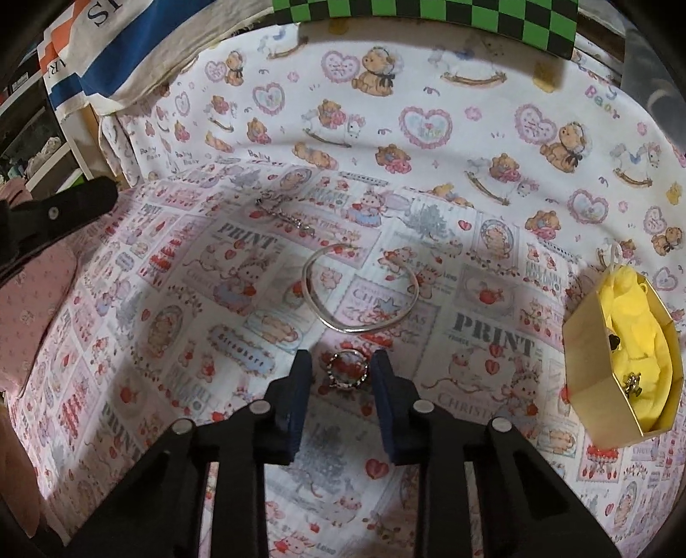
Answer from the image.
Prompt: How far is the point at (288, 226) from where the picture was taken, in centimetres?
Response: 17.8 cm, roughly.

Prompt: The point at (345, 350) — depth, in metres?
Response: About 0.130 m.

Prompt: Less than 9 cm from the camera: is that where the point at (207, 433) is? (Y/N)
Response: Y

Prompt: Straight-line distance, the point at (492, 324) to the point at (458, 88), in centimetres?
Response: Around 14.3 cm, point to point.

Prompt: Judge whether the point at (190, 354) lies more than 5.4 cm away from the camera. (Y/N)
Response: Y

